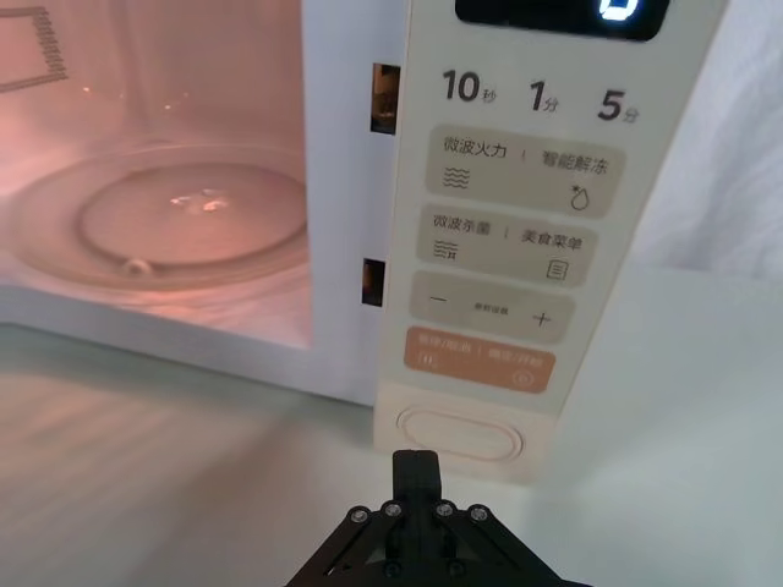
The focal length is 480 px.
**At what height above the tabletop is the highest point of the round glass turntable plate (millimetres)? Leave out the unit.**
53

